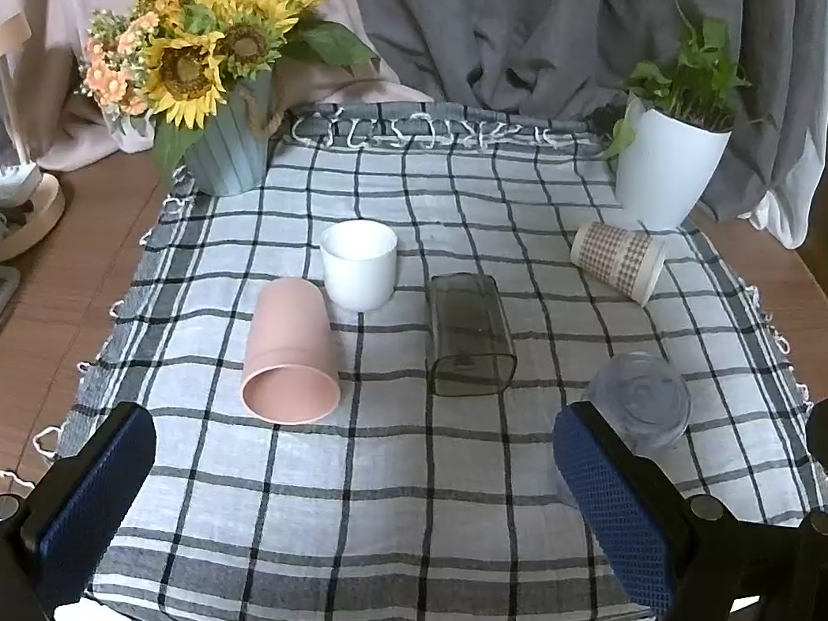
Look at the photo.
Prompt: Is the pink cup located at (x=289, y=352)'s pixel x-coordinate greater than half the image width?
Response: No.

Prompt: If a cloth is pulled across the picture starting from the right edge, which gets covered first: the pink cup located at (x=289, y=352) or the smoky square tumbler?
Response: The smoky square tumbler.

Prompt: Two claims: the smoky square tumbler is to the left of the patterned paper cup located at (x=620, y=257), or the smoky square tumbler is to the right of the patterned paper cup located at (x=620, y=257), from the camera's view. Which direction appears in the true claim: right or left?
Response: Left.

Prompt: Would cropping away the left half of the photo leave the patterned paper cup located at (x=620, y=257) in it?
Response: Yes.

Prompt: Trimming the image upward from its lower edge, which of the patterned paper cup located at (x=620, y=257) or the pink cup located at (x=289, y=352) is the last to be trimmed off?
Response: The patterned paper cup.

